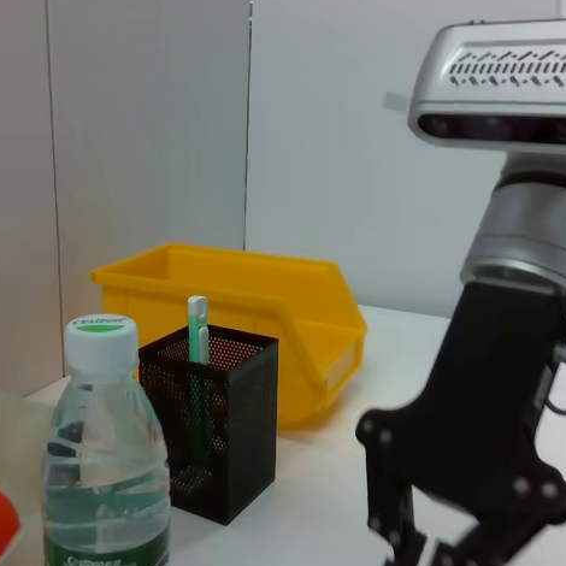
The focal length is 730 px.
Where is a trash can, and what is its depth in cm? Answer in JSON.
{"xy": [259, 302], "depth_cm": 58.1}
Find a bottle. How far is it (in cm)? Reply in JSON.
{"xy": [105, 478], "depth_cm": 31.7}
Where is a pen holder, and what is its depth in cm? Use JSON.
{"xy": [217, 430], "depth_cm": 47.2}
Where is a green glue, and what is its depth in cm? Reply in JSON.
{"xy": [196, 345], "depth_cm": 52.5}
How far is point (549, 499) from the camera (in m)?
0.283
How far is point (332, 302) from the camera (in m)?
0.691
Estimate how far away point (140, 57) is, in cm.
76.6
